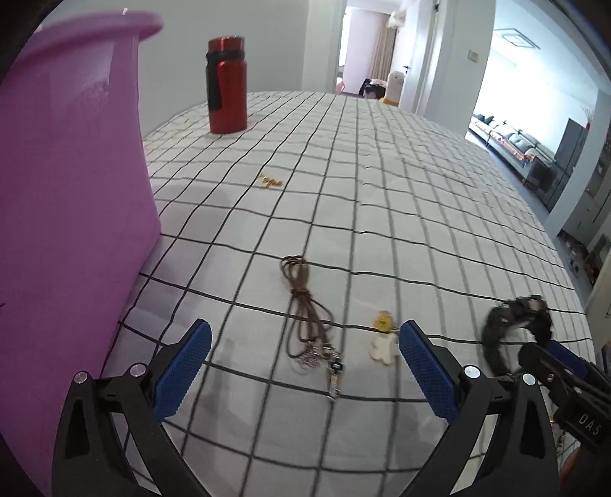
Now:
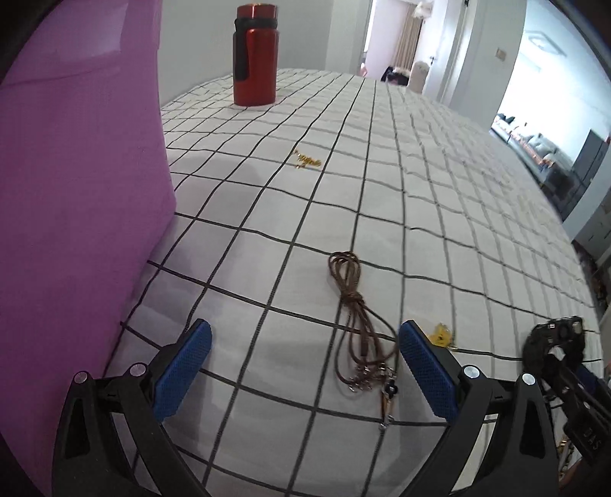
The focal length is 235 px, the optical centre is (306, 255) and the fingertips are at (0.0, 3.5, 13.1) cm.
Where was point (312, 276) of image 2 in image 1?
[269, 278]
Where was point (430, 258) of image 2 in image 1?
[377, 256]
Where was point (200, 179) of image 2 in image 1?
[180, 204]
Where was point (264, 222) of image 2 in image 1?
[232, 237]
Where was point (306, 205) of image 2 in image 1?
[267, 221]
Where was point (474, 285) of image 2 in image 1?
[423, 276]
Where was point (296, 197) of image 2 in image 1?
[259, 215]
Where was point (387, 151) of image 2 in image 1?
[346, 165]
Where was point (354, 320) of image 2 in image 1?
[302, 310]
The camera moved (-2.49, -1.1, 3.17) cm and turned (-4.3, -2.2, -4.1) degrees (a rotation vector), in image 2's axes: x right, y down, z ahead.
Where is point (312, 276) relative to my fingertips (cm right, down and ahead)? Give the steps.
In image 1: (269, 278)
Lens distortion: small
Corrected for the turn = (269, 278) rotated by (4.3, 2.2, 4.1) degrees = (277, 258)
Shift in x = 277 - 312 = -35 px
Pixels from centre = 277 - 306 = -29 px
Depth = (focal length * move right - pixels from centre * move ahead) / shift = (235 * (-2.49) - (-29) * 3.17) / (-35) = (-585.15 - (-91.93)) / (-35) = -493.22 / (-35) = 14.1 cm
Right of the camera = (x - centre x) * depth / focal length = (312 - 306) * 14.1 / 235 = 0.4 cm
Down from the camera = (y - centre y) * depth / focal length = (276 - 255) * 14.1 / 235 = 1.3 cm
From the fingertips = (right, down, depth) - fingertips = (0.4, 1.3, 14.1) - (0.0, 3.5, 13.1) = (0.4, -2.2, 1.0) cm
Between the fingers? no
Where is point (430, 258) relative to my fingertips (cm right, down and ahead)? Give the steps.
In image 1: (377, 256)
Lens distortion: too large to triangulate
Depth by eye: about 15.7 cm
Right of the camera: about 9.3 cm
Down from the camera: about 0.2 cm
From the fingertips = (right, down, depth) - fingertips = (9.3, 0.2, 15.7) - (0.0, 3.5, 13.1) = (9.3, -3.3, 2.6) cm
Between the fingers? no
